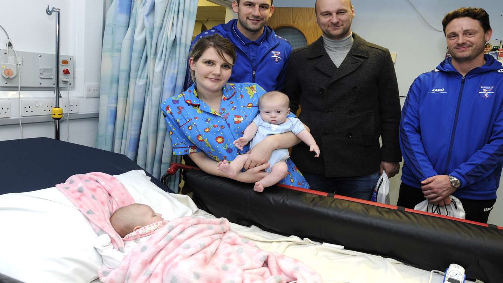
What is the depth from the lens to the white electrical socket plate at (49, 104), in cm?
189.1
